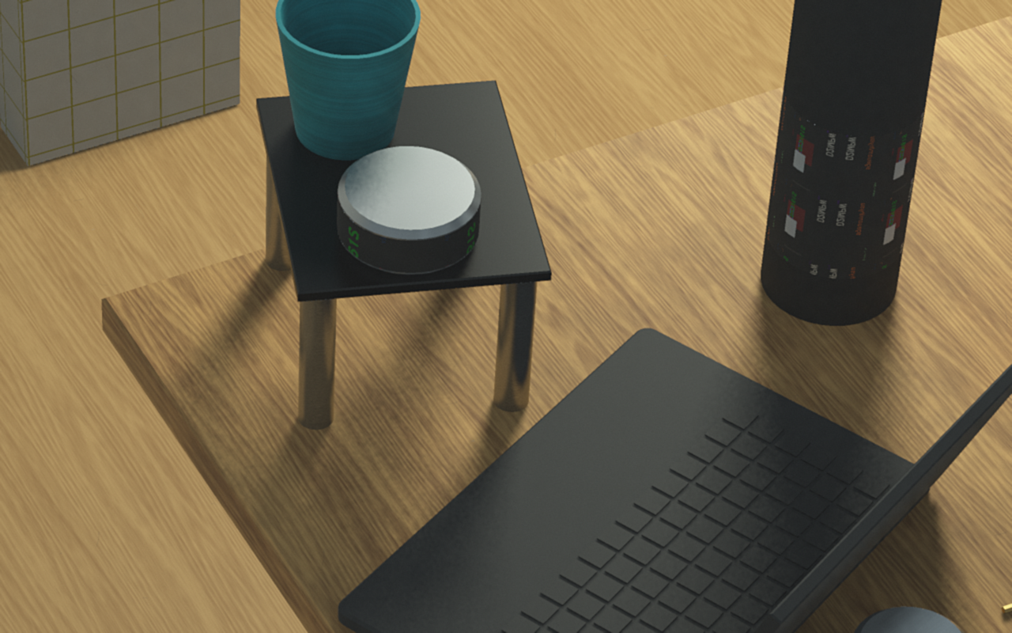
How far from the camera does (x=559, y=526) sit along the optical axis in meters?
2.215

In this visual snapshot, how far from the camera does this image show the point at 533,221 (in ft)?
7.401

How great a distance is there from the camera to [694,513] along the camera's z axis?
2.228m

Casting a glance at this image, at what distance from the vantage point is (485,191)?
2.275 metres

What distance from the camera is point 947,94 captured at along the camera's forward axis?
256.2 centimetres

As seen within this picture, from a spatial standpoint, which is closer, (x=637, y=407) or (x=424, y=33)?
(x=637, y=407)

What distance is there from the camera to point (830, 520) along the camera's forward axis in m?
2.229

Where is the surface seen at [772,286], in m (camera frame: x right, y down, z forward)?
(0.169, -0.019, 2.387)

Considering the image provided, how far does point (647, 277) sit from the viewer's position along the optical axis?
7.889 ft

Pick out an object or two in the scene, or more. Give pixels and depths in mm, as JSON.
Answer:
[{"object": "laptop", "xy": [658, 510], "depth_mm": 2228}]

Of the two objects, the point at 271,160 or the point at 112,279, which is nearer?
the point at 271,160

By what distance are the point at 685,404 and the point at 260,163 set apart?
144.8 cm

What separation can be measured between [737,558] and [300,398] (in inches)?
11.25

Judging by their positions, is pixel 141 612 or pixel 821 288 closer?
pixel 821 288

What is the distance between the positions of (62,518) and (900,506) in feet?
4.576

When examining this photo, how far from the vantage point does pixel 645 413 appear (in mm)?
2292

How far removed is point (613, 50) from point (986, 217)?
141.7 cm

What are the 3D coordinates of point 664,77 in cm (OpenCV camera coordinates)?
(16.2, -24.4, 382.3)
